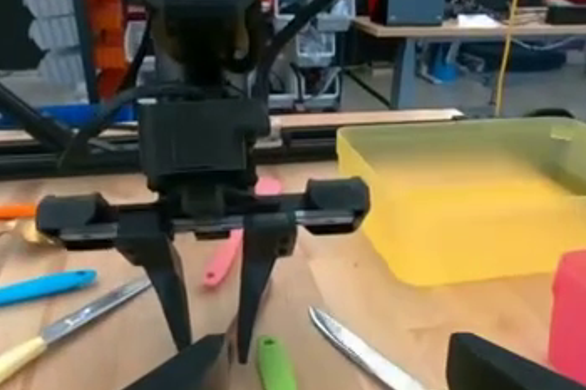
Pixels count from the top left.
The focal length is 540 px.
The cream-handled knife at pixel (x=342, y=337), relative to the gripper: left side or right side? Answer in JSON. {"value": "right"}
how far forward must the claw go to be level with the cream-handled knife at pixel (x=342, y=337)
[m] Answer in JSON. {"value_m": 0.207}
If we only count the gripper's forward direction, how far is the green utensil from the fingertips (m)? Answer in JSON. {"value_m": 0.176}
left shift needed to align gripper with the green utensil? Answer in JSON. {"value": true}
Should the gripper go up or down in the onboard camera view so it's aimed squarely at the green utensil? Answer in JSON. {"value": "down"}
